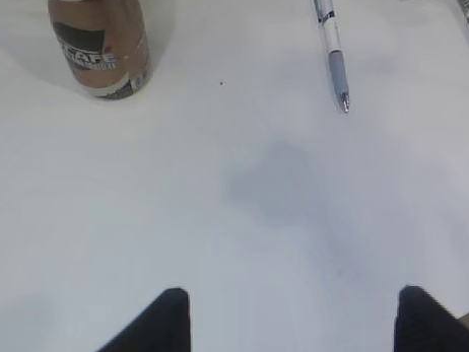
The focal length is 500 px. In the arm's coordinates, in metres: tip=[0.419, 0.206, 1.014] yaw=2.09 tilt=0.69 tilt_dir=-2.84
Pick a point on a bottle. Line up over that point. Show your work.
Bottle: at (95, 14)
Where the gripper would land: (228, 338)
Error right in the image ~ -0.091 m
Error up in the image ~ 0.183 m
Image right, in the arm's axes = (cos(yaw), sin(yaw)) = (cos(2.09), sin(2.09)) = (-0.496, 0.868)
Image up, in the arm's axes = (-sin(yaw), cos(yaw)) = (-0.868, -0.496)
Move = error right * image right + error up * image up = -0.091 * (-0.496, 0.868) + 0.183 * (-0.868, -0.496) = (-0.114, -0.170) m
Target = tip + move = (0.419, 0.206) + (-0.114, -0.170) = (0.305, 0.036) m
Distance to move = sqrt((-0.114)**2 + (-0.170)**2) = 0.205 m
Lined up before moving (within 0.02 m)? 0.205 >= 0.02, so no
